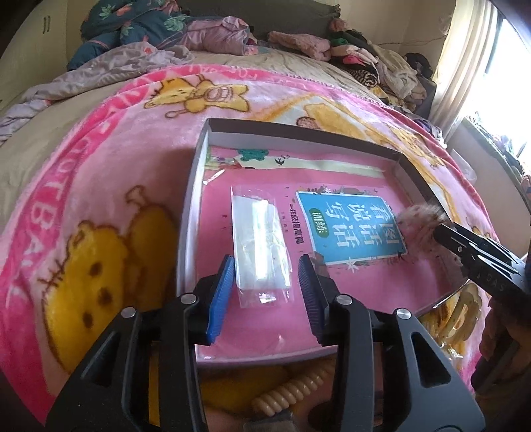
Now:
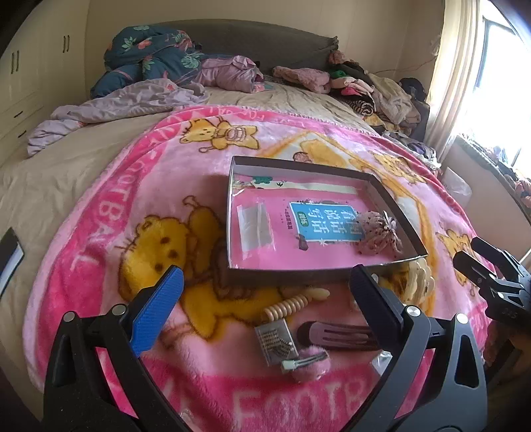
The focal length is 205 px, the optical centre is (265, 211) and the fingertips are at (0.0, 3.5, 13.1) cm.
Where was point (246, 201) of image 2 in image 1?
[225, 191]
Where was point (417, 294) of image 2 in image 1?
[460, 333]
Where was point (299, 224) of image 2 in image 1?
[315, 232]
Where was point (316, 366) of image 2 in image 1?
out of view
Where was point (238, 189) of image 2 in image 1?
[214, 171]
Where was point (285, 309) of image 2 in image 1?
[291, 396]
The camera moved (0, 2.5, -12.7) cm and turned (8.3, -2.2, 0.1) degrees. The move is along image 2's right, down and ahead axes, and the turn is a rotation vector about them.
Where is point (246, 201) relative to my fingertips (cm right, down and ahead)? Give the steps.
Match in image 1: (225, 191)
Lens distortion: small
Corrected for the turn = (225, 191) rotated by (-8.3, 2.2, -0.1) degrees = (233, 221)
Shift in y = 221 - 201 = 20 px
Pixels from centre = 221 - 211 = 10 px
Depth = (focal length * move down - pixels from centre * move ahead) / shift = (205 * 2.5 - 10 * (-12.7)) / 20 = (512.5 - (-127)) / 20 = 639.5 / 20 = 32.0 cm
Right of the camera ~ -3.0 cm
Down from the camera ~ -1.7 cm
Offset = (right, down, depth) - fingertips = (-3.0, -1.7, 32.0) - (0.0, 3.5, 13.1) = (-3.0, -5.2, 18.9) cm
Would the fingertips close on that exact spot? no
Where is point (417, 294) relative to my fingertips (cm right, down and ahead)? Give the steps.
Match in image 1: (460, 333)
Lens distortion: too large to triangulate
Depth by eye ~ 20.4 cm
Right of the camera ~ 20.8 cm
Down from the camera ~ 11.3 cm
Offset = (right, down, depth) - fingertips = (20.8, 11.3, 20.4) - (0.0, 3.5, 13.1) = (20.8, 7.8, 7.3) cm
Would the fingertips close on that exact spot? no
